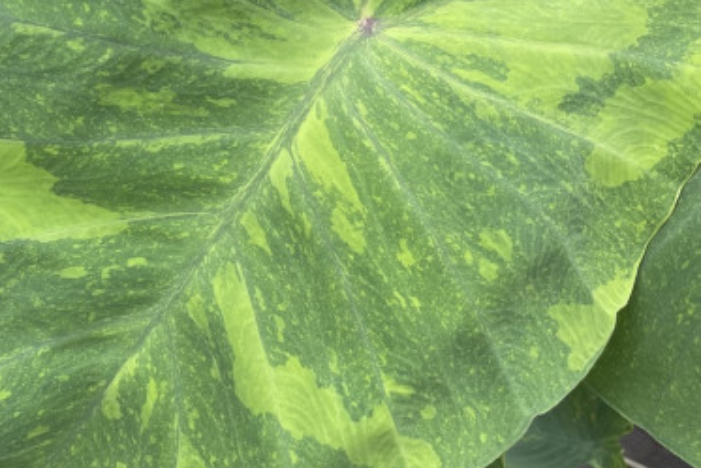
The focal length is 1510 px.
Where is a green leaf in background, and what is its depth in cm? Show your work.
Location: (572, 440)
Edges: (506, 465), (624, 420)
Size in pixels = sqrt((624 - 506)^2 + (465 - 420)^2) = 126 px
True size ≈ 9.4 cm
Distance from the camera = focal length * true size / size in pixels = 1510 * 9.4 / 126 = 112.7 cm
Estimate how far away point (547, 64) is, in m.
0.922
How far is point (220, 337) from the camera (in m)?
0.892
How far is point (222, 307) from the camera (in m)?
0.893
